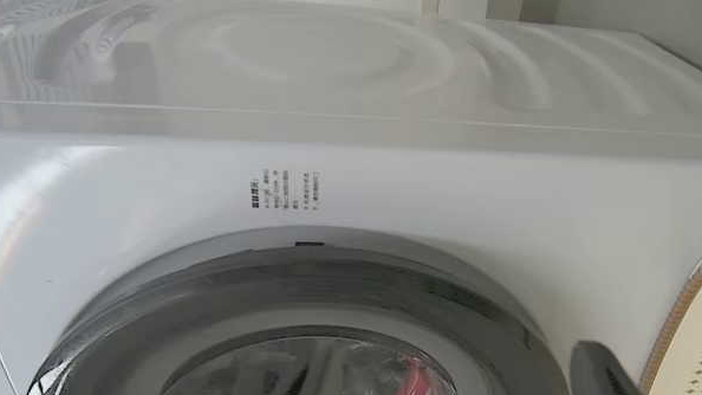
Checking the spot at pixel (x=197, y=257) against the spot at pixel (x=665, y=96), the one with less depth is the spot at pixel (x=197, y=257).
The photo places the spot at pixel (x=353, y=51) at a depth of 60.9 cm.
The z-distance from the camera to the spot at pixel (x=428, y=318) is 42.6 cm.
